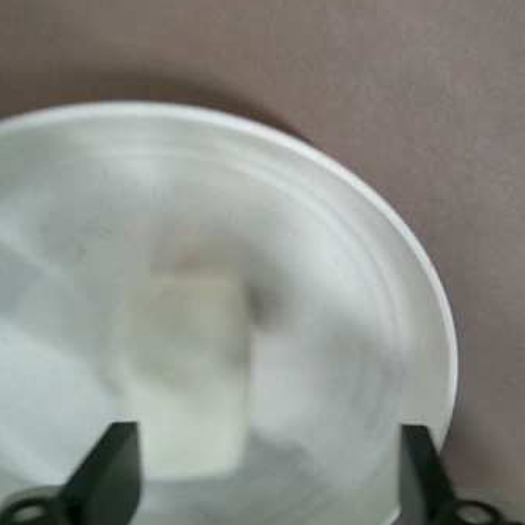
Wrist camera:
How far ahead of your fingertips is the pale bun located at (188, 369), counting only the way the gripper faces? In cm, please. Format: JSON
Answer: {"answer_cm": 2.3}
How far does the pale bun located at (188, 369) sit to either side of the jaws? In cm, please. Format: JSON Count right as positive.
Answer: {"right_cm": -2.5}
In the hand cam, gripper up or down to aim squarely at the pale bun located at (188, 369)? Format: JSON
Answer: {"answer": "up"}
